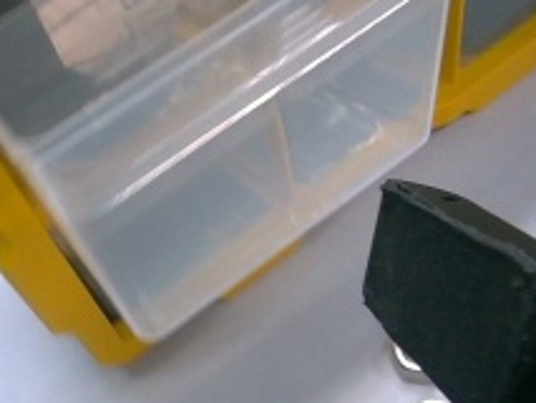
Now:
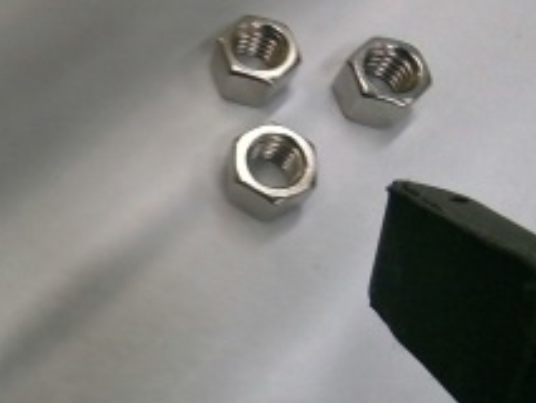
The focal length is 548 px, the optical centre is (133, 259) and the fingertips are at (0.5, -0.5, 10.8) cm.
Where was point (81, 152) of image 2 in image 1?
out of view
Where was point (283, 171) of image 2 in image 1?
out of view
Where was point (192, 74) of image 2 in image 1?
[380, 364]
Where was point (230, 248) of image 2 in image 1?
out of view
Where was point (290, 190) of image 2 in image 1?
out of view
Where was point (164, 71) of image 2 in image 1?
[362, 363]
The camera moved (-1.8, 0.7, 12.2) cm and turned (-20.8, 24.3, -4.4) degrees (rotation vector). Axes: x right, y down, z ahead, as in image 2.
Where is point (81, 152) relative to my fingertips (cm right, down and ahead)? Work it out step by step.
In image 1: out of view, so can't triangulate
Depth: about 14.5 cm
Right of the camera = (x - centre x) * depth / focal length = (81 - 133) * 14.5 / 548 = -1.4 cm
Down from the camera = (y - centre y) * depth / focal length = (152 - 259) * 14.5 / 548 = -2.8 cm
Offset = (right, down, depth) - fingertips = (-1.4, -2.8, 14.5) - (0.5, -0.5, 10.8) = (-1.9, -2.3, 3.7) cm
Would closing now pinch that exact spot? no
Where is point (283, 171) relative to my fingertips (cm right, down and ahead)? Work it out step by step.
In image 1: out of view, so can't triangulate
Depth: about 14.5 cm
Right of the camera = (x - centre x) * depth / focal length = (283 - 133) * 14.5 / 548 = 4.0 cm
Down from the camera = (y - centre y) * depth / focal length = (171 - 259) * 14.5 / 548 = -2.3 cm
Offset = (right, down, depth) - fingertips = (4.0, -2.3, 14.5) - (0.5, -0.5, 10.8) = (3.5, -1.8, 3.7) cm
Would closing now pinch that exact spot? no
